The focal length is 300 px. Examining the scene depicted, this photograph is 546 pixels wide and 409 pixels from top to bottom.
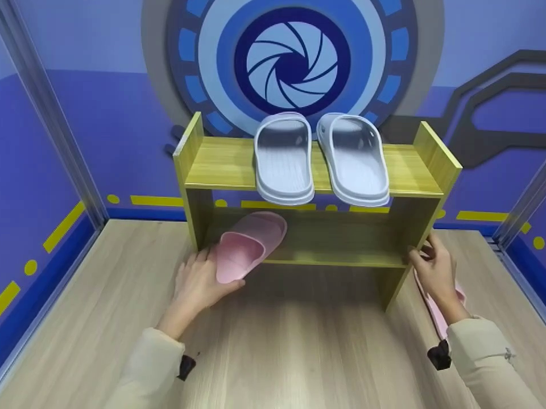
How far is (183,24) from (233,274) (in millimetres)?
487

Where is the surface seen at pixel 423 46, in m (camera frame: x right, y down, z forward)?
(0.298, -0.314, 0.586)

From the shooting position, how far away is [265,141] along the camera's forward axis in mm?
545

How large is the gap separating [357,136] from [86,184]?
0.725 m

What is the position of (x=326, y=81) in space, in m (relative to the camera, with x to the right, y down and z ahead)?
(0.116, -0.268, 0.645)

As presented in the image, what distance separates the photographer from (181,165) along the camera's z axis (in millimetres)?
455

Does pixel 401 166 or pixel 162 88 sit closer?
pixel 401 166

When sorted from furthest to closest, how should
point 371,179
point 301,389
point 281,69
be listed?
point 281,69
point 301,389
point 371,179

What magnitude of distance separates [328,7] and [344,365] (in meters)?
0.688

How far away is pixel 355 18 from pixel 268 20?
0.539 ft

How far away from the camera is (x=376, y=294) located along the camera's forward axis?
721 millimetres

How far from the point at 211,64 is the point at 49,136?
16.99 inches

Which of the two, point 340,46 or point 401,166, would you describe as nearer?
point 401,166

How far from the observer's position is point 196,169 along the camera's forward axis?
492 mm

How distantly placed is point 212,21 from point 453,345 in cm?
69.2

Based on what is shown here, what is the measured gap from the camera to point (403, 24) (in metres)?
0.561

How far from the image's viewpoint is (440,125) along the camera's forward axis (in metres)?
0.706

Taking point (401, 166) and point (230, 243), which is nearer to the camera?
point (401, 166)

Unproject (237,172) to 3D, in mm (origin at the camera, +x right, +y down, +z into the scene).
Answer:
(-57, -52, 487)

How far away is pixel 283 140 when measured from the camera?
548 mm

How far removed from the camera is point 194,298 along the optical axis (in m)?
0.442

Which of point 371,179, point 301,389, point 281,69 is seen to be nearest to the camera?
point 371,179

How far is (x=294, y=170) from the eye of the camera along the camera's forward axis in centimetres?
46.7
